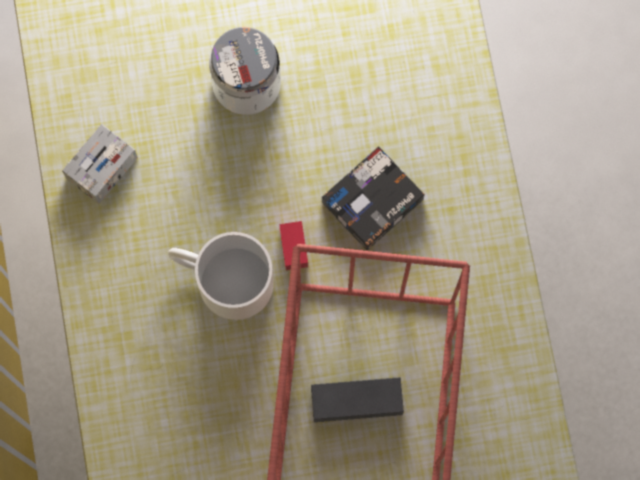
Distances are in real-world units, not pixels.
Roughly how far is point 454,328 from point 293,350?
201 millimetres

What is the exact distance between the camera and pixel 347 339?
2138 mm

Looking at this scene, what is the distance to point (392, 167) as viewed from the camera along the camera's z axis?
7.060ft

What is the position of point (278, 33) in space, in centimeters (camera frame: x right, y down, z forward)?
(-4.8, -24.0, 221.5)

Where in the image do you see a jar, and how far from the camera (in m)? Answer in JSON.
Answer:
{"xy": [245, 70], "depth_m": 2.105}

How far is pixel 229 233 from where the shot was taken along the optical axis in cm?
208.6

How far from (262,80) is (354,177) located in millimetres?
154

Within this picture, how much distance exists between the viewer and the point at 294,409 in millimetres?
2121

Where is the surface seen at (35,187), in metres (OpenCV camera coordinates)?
(-0.424, -0.078, 2.839)

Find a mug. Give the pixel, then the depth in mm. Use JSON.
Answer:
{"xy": [231, 274], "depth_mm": 2150}

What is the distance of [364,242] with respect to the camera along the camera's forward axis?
7.001 feet

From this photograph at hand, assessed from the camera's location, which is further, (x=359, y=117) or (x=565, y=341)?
(x=565, y=341)

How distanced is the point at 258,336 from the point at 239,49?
1.054ft

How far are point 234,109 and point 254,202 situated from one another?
10.9cm

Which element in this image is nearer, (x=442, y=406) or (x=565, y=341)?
(x=442, y=406)

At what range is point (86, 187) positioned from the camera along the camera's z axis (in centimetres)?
213.8

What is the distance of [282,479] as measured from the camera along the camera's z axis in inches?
82.84

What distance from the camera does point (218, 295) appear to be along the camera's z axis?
7.035 feet
